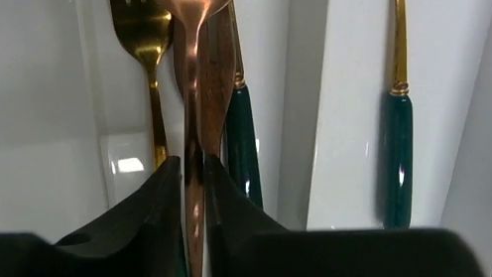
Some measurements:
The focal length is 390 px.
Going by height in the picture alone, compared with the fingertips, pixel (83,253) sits lower.
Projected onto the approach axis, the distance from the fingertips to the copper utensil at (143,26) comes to 32 mm.
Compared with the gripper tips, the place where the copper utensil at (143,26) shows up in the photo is higher.
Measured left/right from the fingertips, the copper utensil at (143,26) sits 17 mm to the left.
